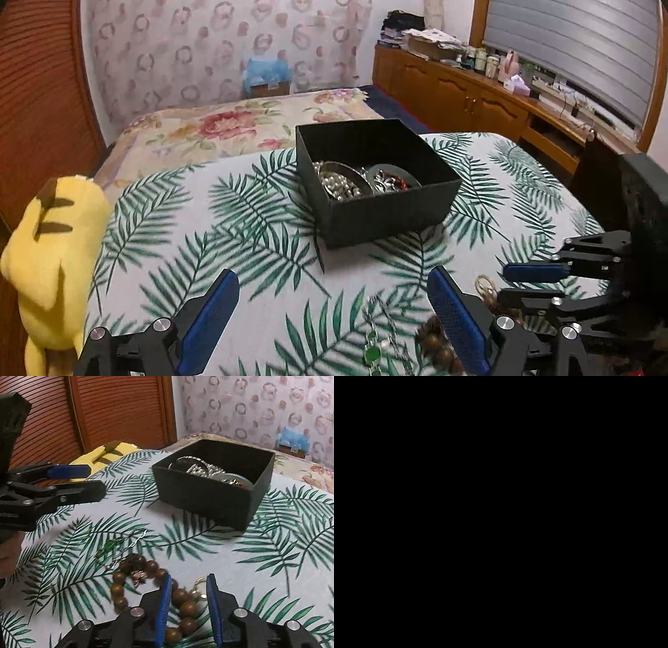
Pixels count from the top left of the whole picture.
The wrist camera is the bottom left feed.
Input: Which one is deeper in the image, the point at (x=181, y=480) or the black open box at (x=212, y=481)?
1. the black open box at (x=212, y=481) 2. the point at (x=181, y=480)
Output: 2. the point at (x=181, y=480)
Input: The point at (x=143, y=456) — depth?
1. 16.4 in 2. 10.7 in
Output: 1. 16.4 in
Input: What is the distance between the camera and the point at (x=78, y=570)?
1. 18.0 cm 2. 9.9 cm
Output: 1. 18.0 cm
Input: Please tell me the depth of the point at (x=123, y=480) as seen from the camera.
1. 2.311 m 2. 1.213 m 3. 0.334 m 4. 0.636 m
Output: 3. 0.334 m
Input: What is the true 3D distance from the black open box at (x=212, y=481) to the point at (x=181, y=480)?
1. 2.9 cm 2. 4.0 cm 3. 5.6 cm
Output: 2. 4.0 cm
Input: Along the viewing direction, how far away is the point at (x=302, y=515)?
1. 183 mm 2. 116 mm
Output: 1. 183 mm
